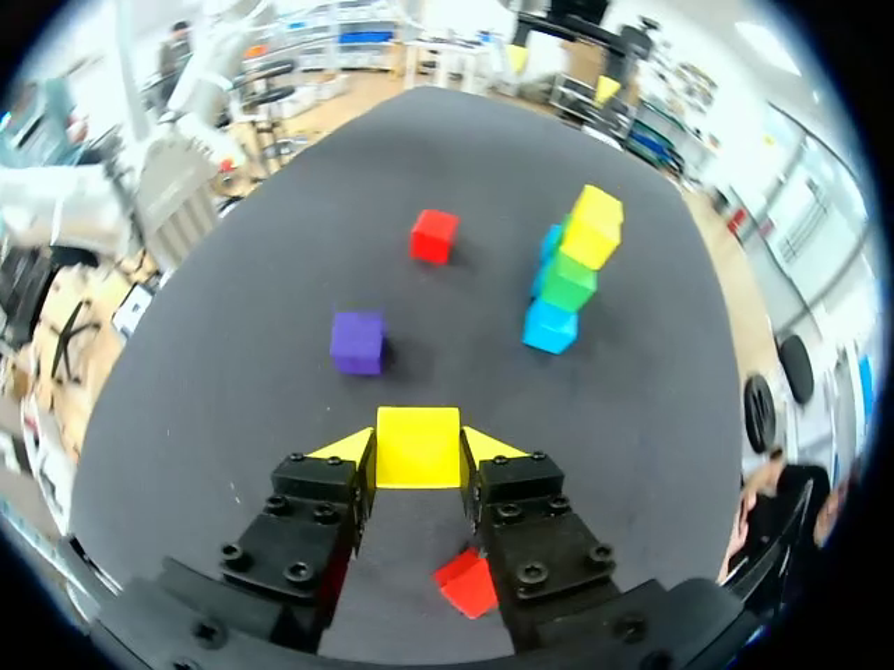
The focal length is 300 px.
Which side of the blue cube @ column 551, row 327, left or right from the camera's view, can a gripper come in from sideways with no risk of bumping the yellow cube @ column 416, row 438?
right
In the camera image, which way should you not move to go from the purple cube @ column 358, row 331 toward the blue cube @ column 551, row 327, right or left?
left
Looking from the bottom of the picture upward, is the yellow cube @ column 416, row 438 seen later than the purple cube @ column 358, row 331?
no
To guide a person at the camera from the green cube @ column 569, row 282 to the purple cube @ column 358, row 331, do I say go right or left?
left
